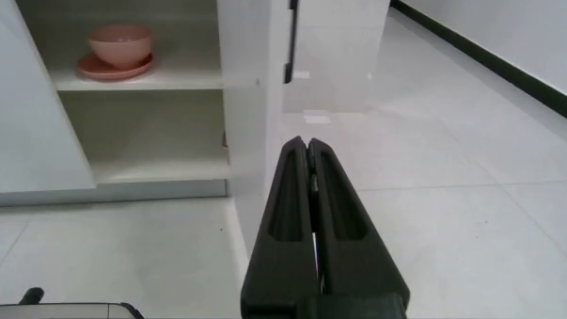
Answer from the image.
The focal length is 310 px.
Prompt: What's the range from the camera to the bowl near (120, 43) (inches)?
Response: 26.7

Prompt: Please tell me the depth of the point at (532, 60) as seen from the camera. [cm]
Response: 160.5

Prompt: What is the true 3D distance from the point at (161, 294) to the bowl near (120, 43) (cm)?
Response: 59.6

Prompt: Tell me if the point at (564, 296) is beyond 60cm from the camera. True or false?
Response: true

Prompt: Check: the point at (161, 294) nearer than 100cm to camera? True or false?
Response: true

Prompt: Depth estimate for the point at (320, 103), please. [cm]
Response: 142.7

